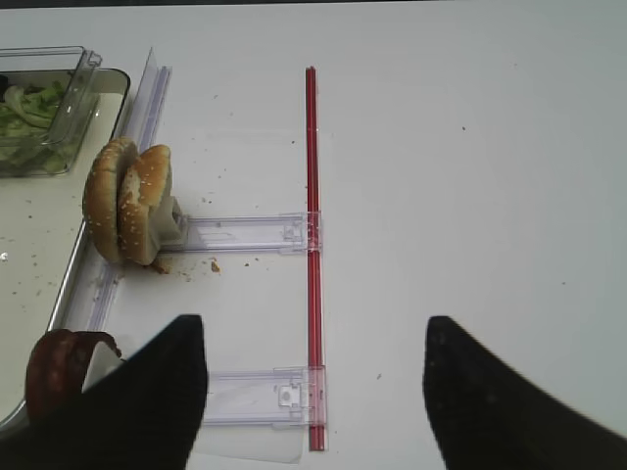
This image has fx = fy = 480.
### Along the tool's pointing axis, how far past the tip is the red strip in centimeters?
Approx. 26.5 centimeters.

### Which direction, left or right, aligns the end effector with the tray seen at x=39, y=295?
That's left.

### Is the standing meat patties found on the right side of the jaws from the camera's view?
no

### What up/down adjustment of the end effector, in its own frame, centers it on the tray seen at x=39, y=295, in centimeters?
It's 11.7 centimeters down.

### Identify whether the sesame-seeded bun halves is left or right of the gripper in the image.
Left, no doubt.

